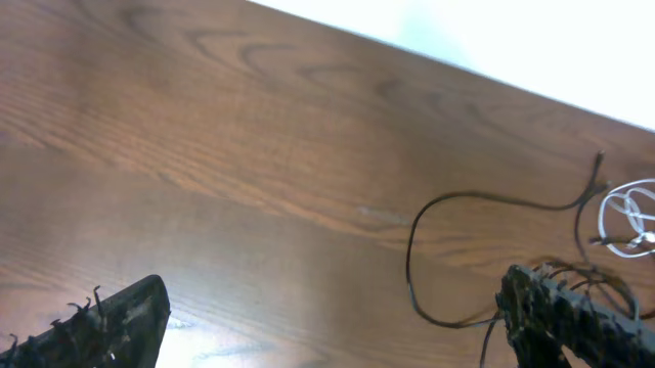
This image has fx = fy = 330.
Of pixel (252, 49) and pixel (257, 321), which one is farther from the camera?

pixel (252, 49)

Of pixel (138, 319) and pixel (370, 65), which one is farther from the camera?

pixel (370, 65)

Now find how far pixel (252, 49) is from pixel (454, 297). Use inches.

20.6

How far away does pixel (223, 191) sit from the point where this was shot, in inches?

19.9

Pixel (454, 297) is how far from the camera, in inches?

20.3

